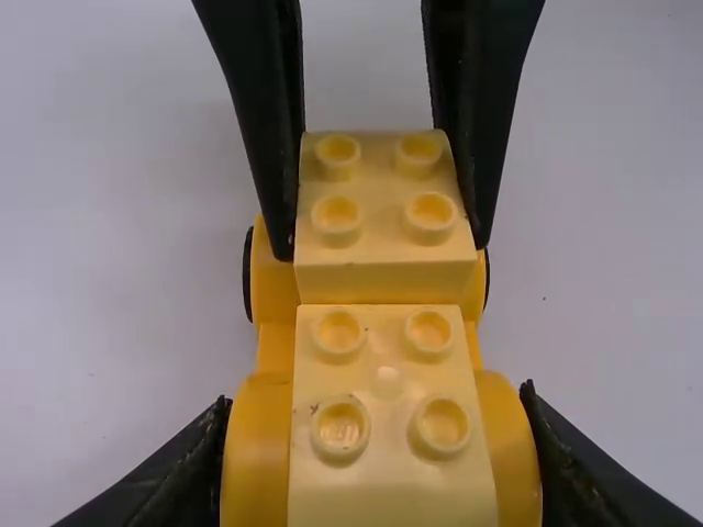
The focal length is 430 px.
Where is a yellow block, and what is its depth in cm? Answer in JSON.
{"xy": [389, 450], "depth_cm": 6.7}
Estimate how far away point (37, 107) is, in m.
0.184
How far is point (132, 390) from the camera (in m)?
0.113
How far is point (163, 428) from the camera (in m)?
0.108
